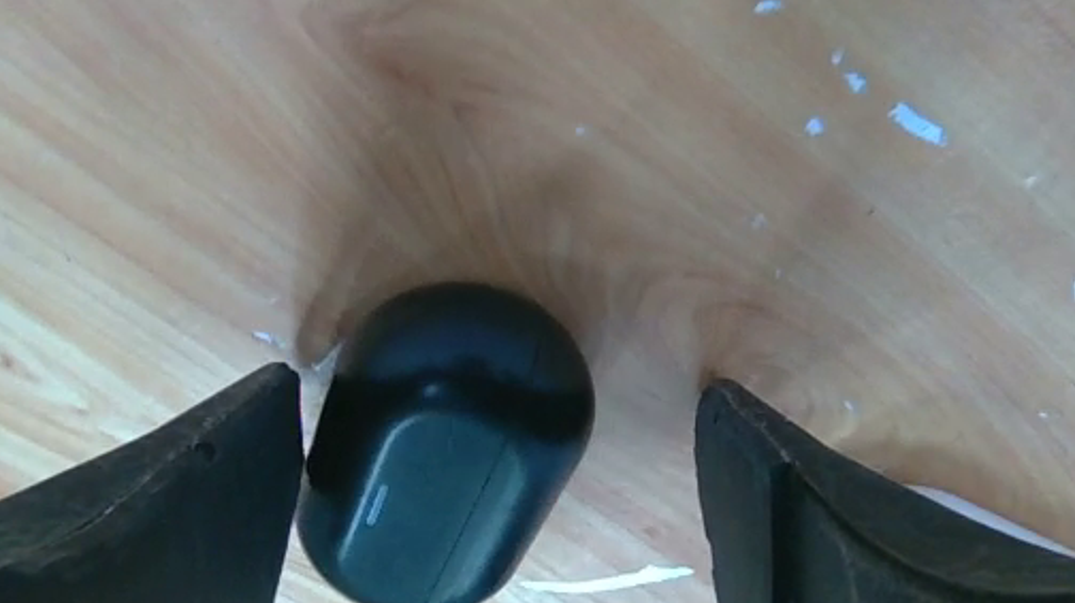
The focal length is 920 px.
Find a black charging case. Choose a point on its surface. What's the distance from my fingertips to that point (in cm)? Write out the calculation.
Where the fingertips would meet: pixel (495, 387), depth ≈ 14.9 cm
Black charging case: pixel (457, 410), depth ≈ 13.0 cm
Ahead = object depth - fingertip depth = 13.0 - 14.9 = -1.9 cm
Right of the fingertips ≈ -0.5 cm
Down from the fingertips ≈ 0.1 cm
Distance = sqrt(ahead^2 + right^2 + down^2) = sqrt((-1.9)^2 + (-0.5)^2 + 0.1^2) = 2.0 cm
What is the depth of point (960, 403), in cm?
14.7
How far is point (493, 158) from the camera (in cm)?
12.8
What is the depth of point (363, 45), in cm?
12.0
